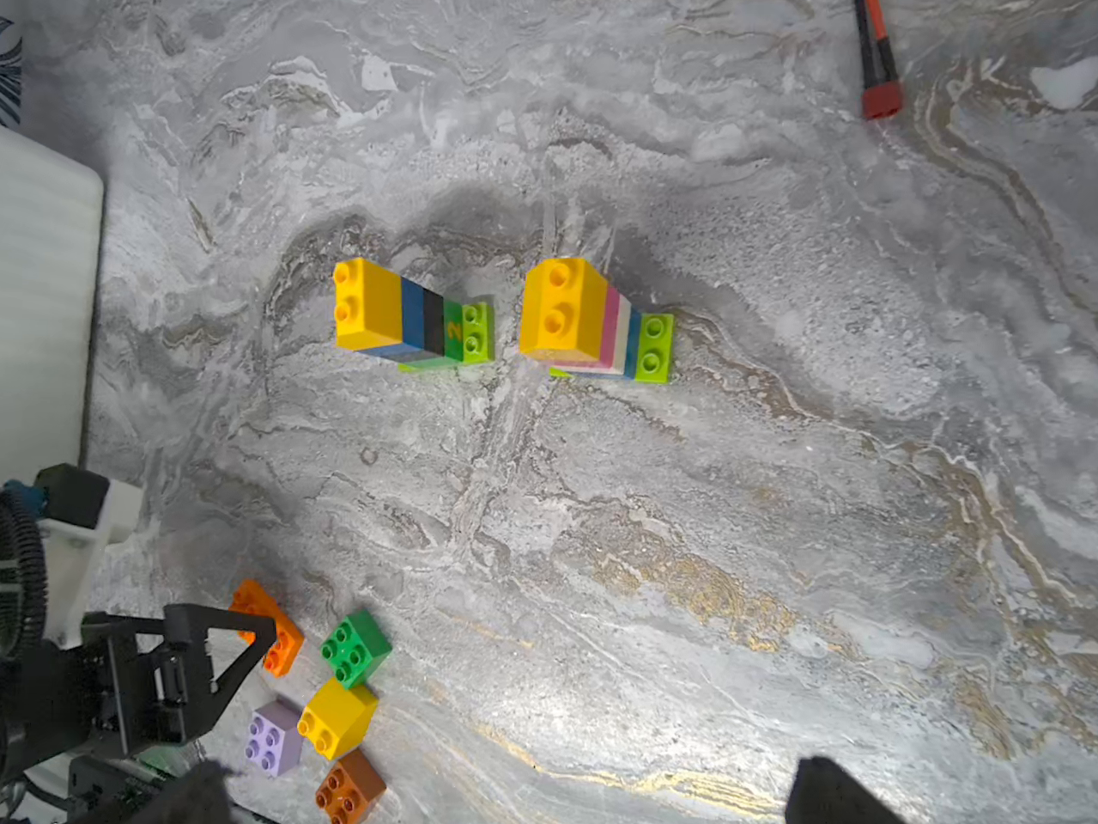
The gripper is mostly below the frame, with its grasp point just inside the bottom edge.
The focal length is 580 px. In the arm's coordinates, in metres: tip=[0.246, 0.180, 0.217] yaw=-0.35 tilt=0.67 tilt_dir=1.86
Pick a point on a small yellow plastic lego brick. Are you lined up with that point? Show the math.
Small yellow plastic lego brick: at (335, 718)
Spot straight below the gripper: (703, 602)
Offset right in the image ≈ -0.219 m
Offset up in the image ≈ -0.082 m
Image right, in the arm's axes = (cos(yaw), sin(yaw)) = (cos(-0.35), sin(-0.35)) = (0.939, -0.343)
Image up, in the arm's axes = (-sin(yaw), cos(yaw)) = (0.343, 0.939)
Move = offset right × image right + offset up × image up = -0.219 × (0.939, -0.343) + (-0.082) × (0.343, 0.939) = (-0.234, -0.002) m
New position = tip + move = (0.246, 0.180) + (-0.234, -0.002) = (0.012, 0.178) m
Length of the move = √((-0.234)² + (-0.002)²) = 0.234 m
Lined up (within 0.02 m)? 0.234 ≥ 0.02, so no
